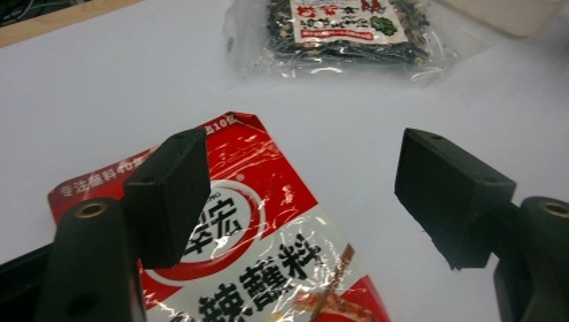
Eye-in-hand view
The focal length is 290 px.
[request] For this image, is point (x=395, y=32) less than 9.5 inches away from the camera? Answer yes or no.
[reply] No
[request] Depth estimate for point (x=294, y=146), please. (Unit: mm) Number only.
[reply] 250
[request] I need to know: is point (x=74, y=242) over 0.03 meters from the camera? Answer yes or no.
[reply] Yes
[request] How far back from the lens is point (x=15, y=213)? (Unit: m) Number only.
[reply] 0.201
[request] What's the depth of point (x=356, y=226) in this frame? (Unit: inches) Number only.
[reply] 8.4
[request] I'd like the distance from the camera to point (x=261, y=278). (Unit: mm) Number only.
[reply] 183
